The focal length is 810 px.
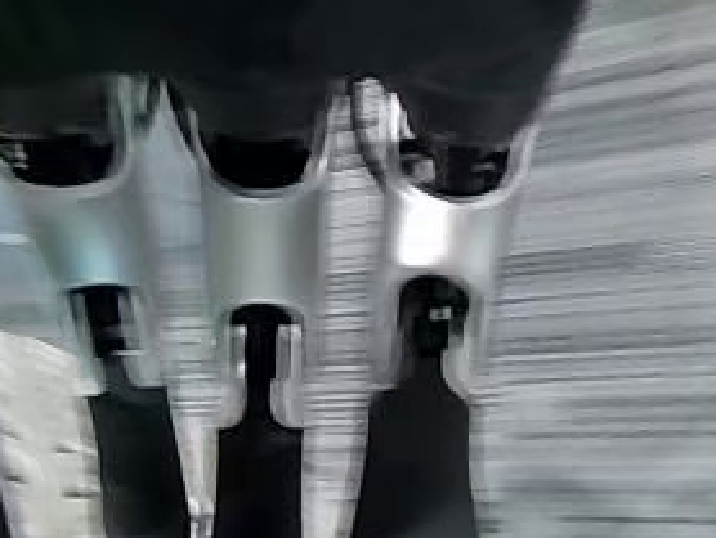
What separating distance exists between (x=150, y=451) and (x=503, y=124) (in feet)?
0.310

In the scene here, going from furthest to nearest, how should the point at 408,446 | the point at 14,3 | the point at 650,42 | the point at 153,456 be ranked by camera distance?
the point at 650,42 > the point at 153,456 > the point at 408,446 > the point at 14,3

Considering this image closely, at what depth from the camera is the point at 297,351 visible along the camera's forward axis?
12.4 centimetres

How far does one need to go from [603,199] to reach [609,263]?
0.053 m

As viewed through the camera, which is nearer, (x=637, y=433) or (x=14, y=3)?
(x=14, y=3)

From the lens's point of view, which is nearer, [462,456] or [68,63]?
[68,63]

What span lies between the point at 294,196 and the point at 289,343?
0.024 meters

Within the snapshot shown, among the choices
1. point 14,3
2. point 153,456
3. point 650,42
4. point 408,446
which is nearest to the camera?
point 14,3

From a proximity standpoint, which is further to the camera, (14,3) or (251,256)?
(251,256)

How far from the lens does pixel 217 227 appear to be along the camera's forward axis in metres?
0.119

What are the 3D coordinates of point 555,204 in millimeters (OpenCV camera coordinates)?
(168, -55, 686)

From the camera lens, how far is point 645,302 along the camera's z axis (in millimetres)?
637

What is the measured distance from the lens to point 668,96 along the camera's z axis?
61.8cm

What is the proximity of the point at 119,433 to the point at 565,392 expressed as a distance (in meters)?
0.591

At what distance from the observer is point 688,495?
24.43 inches

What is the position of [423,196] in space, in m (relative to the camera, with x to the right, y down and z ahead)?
(0.008, -0.008, 0.096)

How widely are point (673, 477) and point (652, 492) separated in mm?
23

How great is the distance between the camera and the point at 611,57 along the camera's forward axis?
2.124 ft

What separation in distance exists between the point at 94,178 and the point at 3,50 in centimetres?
4.7

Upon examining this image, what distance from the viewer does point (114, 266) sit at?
0.450ft

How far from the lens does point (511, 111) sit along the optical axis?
0.083 meters

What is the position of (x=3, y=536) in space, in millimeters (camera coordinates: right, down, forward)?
(-53, 40, 125)

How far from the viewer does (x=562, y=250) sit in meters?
0.683
